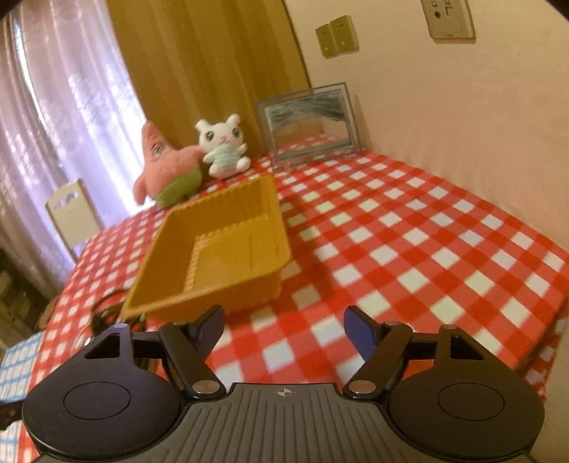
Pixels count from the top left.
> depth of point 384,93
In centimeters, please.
44.9cm.
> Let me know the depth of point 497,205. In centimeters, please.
30.5cm.
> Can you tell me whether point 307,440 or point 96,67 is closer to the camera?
Point 307,440.
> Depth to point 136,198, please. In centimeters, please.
63.4cm.
